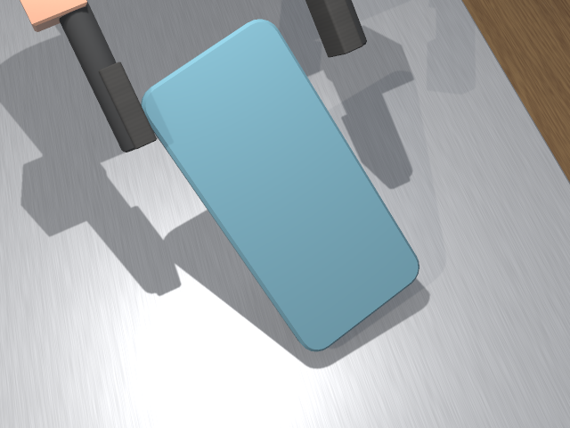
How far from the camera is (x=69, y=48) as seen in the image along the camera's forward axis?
48.0cm

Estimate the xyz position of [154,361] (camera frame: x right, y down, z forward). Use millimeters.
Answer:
(-66, 74, 370)

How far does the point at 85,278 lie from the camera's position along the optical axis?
394mm

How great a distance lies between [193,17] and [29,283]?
21.1cm

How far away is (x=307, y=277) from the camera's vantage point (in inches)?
13.89

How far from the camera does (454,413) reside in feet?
1.172

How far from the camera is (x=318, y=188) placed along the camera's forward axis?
13.72 inches

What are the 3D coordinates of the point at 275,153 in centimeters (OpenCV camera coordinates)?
(-0.4, -2.8, 34.0)

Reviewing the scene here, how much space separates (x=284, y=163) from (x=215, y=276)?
8.6 cm

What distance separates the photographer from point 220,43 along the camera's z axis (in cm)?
32.7

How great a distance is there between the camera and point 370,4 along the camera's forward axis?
502 millimetres

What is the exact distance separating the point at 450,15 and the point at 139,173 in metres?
0.235

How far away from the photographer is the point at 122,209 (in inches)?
16.39

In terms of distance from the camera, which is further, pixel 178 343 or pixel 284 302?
pixel 178 343

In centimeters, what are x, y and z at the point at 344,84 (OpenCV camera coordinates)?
(3.7, -8.2, 46.5)

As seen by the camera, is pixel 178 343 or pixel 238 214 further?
pixel 178 343

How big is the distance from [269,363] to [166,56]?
218 mm

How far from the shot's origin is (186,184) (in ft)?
1.396

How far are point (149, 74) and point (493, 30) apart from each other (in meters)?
1.044

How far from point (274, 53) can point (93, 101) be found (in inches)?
6.61
